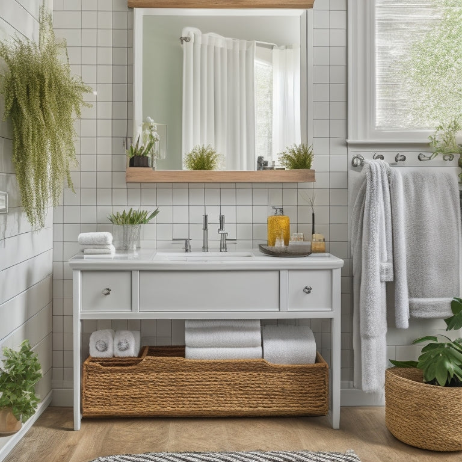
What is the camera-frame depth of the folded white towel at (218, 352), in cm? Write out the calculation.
Edges: (185, 352), (262, 353)
Physical span parallel to the image plane ≈ 36.6 cm
Apparent span = sqrt((262 - 185)^2 + (353 - 352)^2) = 77 px
Focal length ≈ 500 px
Distance = focal length * physical span / apparent span = 500 * 36.6 / 77 = 237.7 cm
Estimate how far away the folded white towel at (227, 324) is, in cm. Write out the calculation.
Edges: (185, 323), (260, 323)
Physical span parallel to the image plane ≈ 35.8 cm
Apparent span = 260 - 185 = 75 px
Distance = focal length * physical span / apparent span = 500 * 35.8 / 75 = 238.7 cm
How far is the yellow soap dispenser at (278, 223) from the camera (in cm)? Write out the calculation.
Edges: (273, 206), (274, 246)
Physical span parallel to the image plane ≈ 20.4 cm
Apparent span = sqrt((274 - 273)^2 + (246 - 206)^2) = 40 px
Distance = focal length * physical span / apparent span = 500 * 20.4 / 40 = 255.0 cm
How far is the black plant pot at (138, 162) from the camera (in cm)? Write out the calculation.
Edges: (129, 161), (149, 161)
Physical span parallel to the image plane ≈ 10.5 cm
Apparent span = 149 - 129 = 20 px
Distance = focal length * physical span / apparent span = 500 * 10.5 / 20 = 262.5 cm
